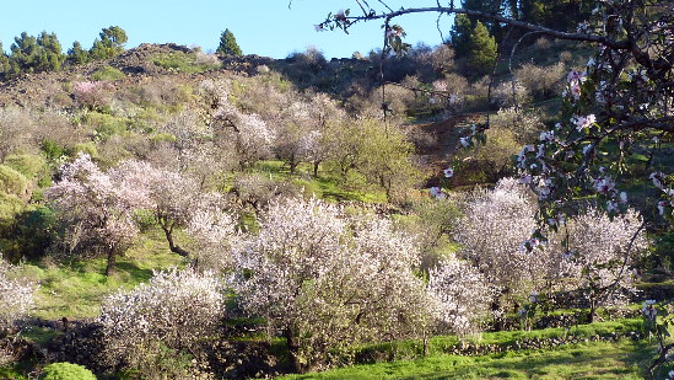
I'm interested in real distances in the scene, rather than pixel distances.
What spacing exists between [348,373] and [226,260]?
12326 mm

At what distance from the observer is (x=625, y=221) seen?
2971 cm

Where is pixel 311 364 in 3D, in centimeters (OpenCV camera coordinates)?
(-84, 565, 1854)

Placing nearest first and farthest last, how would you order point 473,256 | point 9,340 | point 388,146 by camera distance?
point 9,340 < point 473,256 < point 388,146

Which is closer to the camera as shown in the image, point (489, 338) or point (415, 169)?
point (489, 338)

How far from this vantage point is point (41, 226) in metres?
30.0

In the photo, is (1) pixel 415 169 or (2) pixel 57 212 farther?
(1) pixel 415 169

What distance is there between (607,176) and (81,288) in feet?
87.7

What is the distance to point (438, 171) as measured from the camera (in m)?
49.8

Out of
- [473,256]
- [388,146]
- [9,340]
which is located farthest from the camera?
[388,146]

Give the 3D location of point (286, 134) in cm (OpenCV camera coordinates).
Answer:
(-470, -500, 5475)

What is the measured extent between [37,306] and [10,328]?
5156mm

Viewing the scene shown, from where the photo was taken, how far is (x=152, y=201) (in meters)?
32.5

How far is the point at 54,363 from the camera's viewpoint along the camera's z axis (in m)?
16.6

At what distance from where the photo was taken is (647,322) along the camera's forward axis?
425 cm

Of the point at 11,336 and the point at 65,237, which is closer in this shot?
the point at 11,336

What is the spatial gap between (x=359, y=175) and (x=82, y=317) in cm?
3107

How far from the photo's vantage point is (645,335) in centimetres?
448

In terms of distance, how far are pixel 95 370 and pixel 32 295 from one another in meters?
7.07

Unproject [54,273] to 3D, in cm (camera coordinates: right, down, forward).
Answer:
(-1349, 401, 2745)

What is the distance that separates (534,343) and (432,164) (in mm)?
33502

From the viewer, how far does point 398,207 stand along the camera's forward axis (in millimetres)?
41838

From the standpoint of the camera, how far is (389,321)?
767 inches
